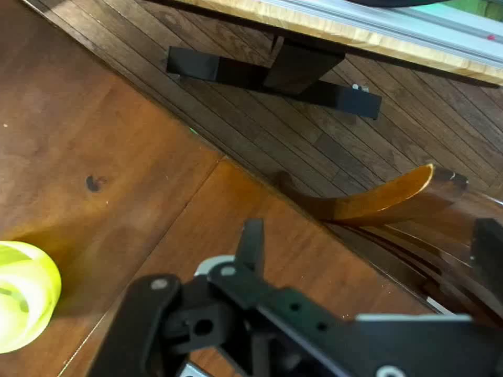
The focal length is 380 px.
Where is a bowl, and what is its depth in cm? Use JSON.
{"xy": [52, 292], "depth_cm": 41.7}
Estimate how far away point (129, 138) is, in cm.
44.1
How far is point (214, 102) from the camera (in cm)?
122.8
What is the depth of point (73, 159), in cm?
43.5
